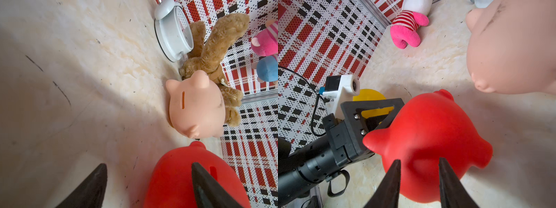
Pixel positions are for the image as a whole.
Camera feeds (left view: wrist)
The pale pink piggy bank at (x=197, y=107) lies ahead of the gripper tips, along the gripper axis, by 103mm.
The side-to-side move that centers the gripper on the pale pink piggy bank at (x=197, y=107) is 78mm right.
